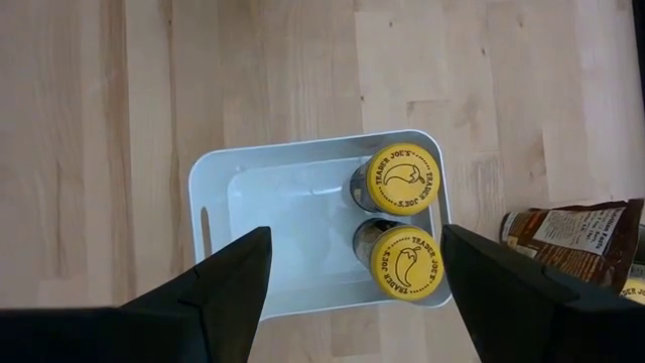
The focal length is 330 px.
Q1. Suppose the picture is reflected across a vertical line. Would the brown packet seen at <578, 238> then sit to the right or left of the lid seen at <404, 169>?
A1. left

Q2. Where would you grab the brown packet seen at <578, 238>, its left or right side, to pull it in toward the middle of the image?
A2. left

